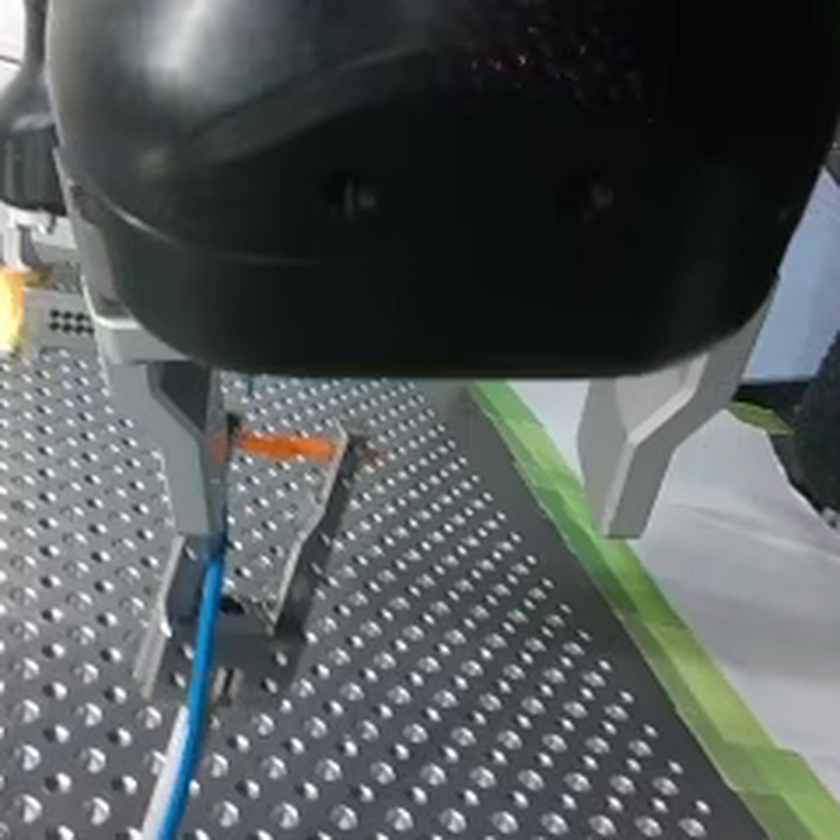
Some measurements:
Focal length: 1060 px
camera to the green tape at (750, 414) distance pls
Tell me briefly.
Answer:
About 92.8 centimetres.
